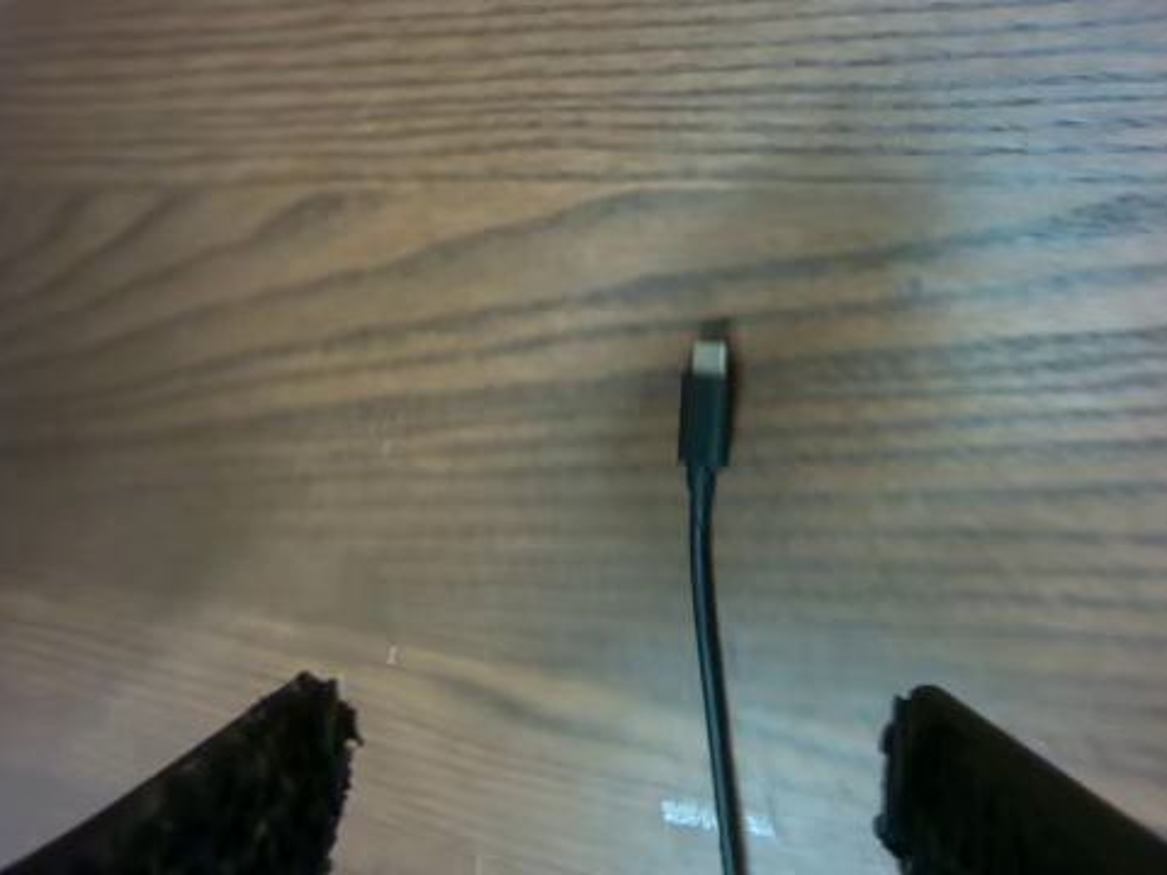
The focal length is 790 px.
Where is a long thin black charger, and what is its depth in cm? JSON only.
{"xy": [706, 377], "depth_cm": 17.3}
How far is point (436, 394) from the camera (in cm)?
19.8
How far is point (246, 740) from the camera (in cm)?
7.4
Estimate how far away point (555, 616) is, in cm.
19.9
